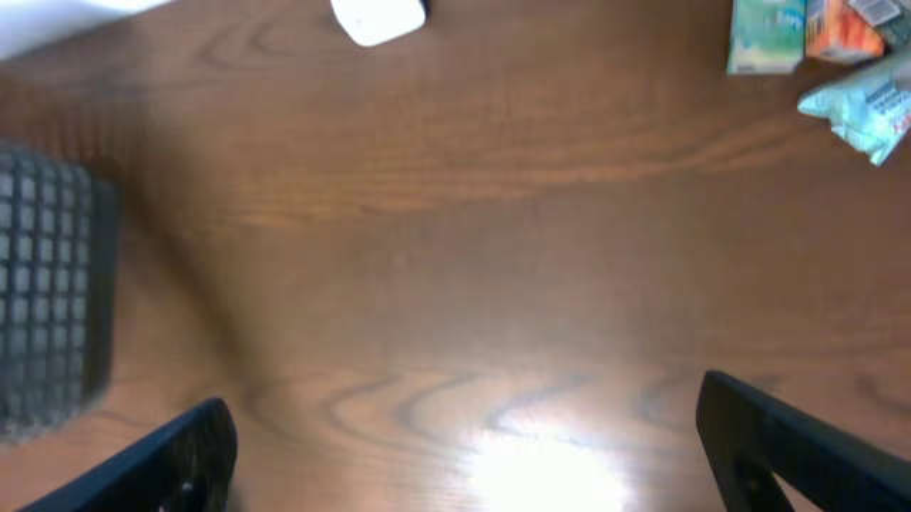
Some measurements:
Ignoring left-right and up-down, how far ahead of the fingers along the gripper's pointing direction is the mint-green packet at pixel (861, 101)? 0.302m.
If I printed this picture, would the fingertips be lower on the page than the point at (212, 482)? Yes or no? No.
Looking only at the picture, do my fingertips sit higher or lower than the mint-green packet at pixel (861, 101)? Lower.
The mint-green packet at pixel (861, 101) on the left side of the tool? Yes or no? No.
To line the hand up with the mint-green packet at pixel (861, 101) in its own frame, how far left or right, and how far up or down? Right 0.316m / up 0.031m.
